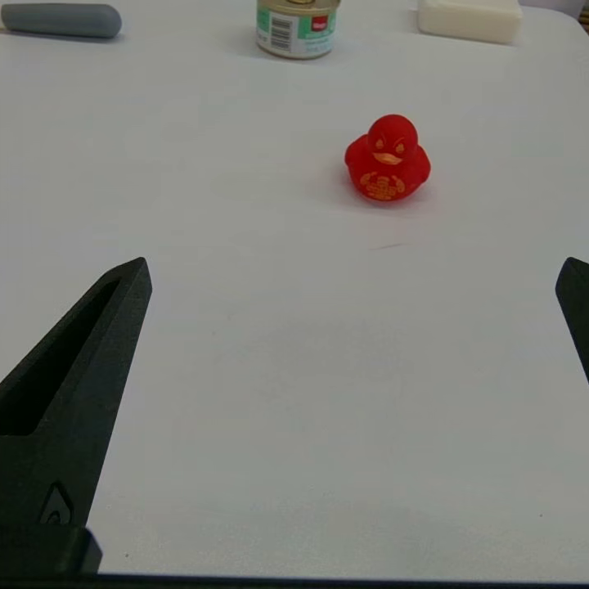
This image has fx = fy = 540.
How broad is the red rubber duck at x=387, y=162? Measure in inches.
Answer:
1.9 inches
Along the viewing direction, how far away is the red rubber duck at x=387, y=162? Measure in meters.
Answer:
0.332 meters
